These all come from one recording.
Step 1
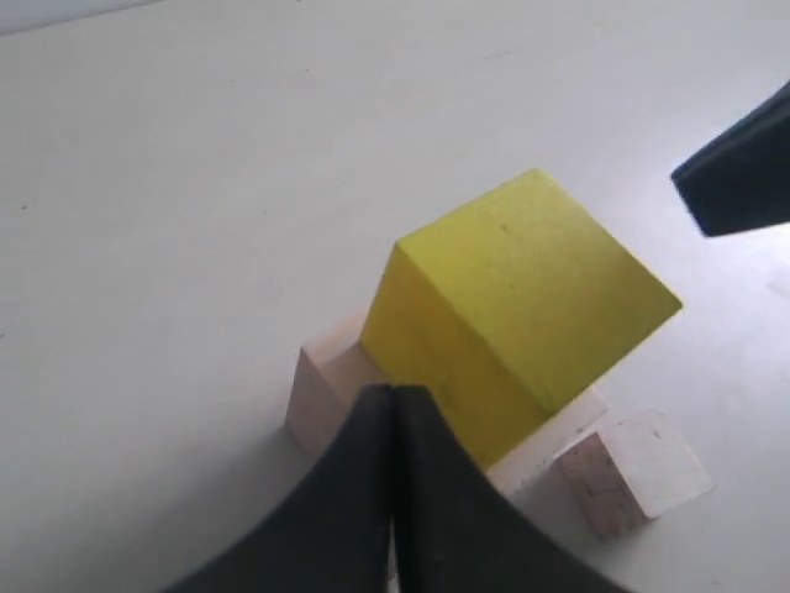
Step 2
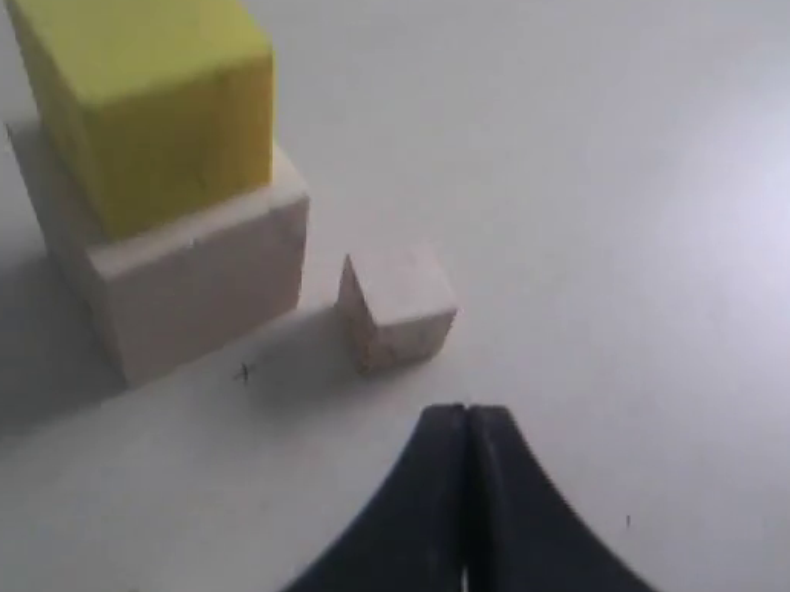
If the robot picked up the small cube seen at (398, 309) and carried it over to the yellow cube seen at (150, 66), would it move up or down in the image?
Up.
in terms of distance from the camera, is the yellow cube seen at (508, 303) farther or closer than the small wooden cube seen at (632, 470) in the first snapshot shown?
Closer.
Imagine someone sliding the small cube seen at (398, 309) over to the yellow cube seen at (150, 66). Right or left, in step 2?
Left.
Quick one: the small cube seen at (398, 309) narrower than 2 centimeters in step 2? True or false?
False.
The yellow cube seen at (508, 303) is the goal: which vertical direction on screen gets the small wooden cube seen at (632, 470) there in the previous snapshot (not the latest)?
Up.
